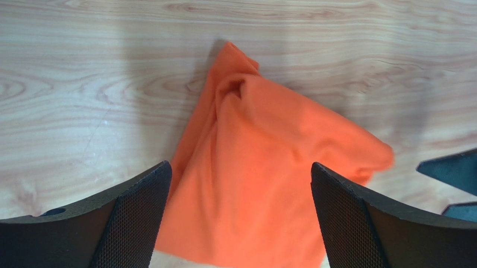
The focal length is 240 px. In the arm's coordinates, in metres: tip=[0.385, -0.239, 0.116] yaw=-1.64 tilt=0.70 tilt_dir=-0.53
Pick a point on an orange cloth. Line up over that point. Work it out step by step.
Orange cloth: at (239, 223)
Where the gripper would land: (210, 135)
Error right in the picture: about 0.025 m
Error up in the picture: about -0.092 m
Picture right, in the arm's axes = (cos(yaw), sin(yaw)) = (cos(-1.64), sin(-1.64)) = (-0.069, -0.998)
Picture up, in the arm's axes = (-sin(yaw), cos(yaw)) = (0.998, -0.069)
Move = error right * picture right + error up * picture up = 0.025 * (-0.069, -0.998) + (-0.092) * (0.998, -0.069) = (-0.094, -0.019) m
Goal = tip + move = (0.385, -0.239) + (-0.094, -0.019) = (0.291, -0.258) m
Distance to move = sqrt((-0.094)^2 + (-0.019)^2) = 0.096 m
Already lined up (within 0.02 m)? 0.096 >= 0.02, so no
